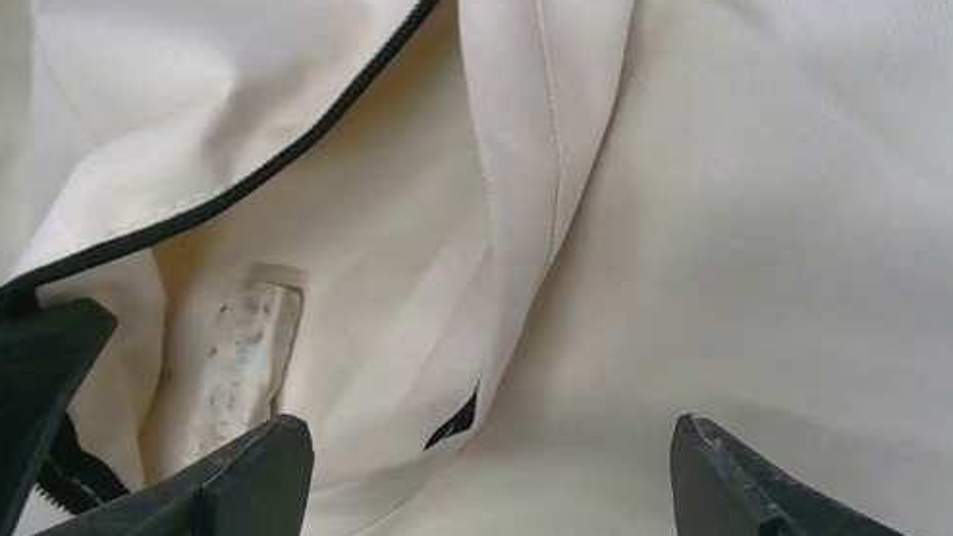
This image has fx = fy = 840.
fingertips to the black zipper at (8,299) along approach axis (centimetres) = 5.0
the black zipper at (8,299) L/R = left
